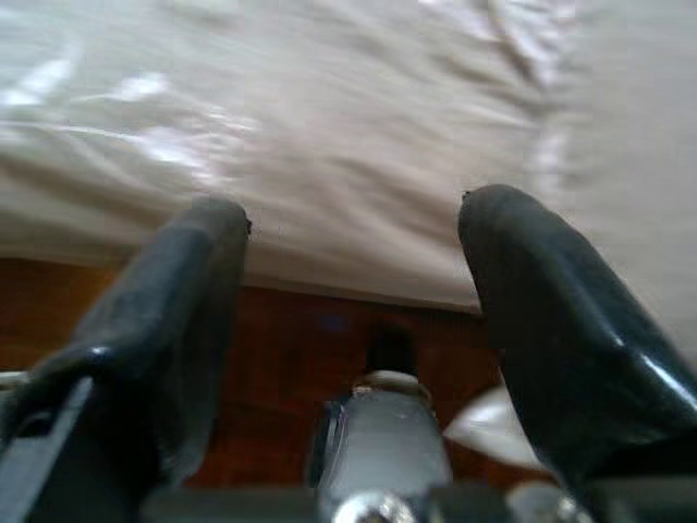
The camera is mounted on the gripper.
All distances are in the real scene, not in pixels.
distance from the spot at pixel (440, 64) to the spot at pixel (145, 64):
180 millimetres
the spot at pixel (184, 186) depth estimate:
265 millimetres
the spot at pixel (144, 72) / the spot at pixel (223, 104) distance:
54 millimetres
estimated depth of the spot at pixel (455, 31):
265 millimetres
